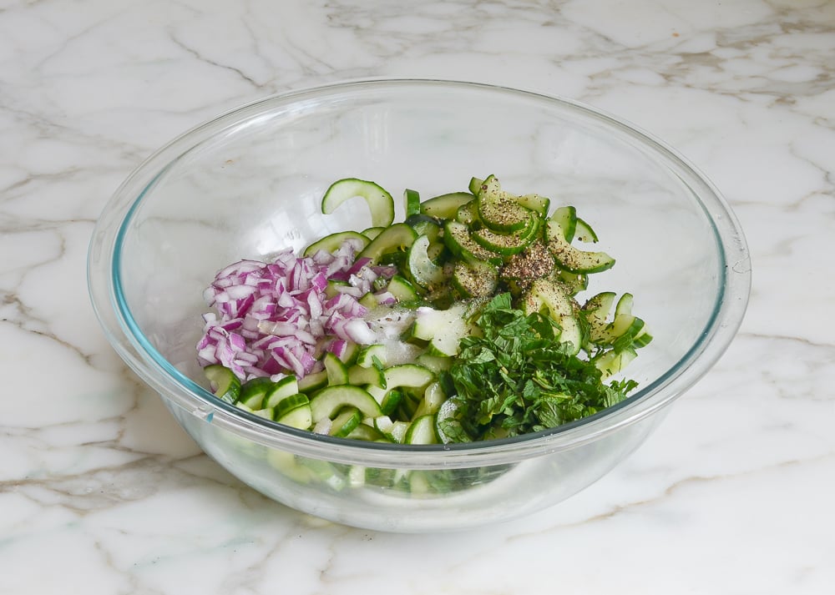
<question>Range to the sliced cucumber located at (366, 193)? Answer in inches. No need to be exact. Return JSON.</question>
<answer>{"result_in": 27}</answer>
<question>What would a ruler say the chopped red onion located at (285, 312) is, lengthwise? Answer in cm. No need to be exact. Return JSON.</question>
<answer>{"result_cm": 9}</answer>
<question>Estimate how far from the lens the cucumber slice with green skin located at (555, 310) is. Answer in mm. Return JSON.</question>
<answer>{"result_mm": 614}</answer>
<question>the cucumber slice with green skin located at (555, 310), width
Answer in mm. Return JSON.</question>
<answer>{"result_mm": 20}</answer>
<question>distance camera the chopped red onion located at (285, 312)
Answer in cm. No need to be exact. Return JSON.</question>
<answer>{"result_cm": 61}</answer>
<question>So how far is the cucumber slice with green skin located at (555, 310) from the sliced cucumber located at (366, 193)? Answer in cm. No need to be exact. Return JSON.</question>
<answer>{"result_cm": 12}</answer>
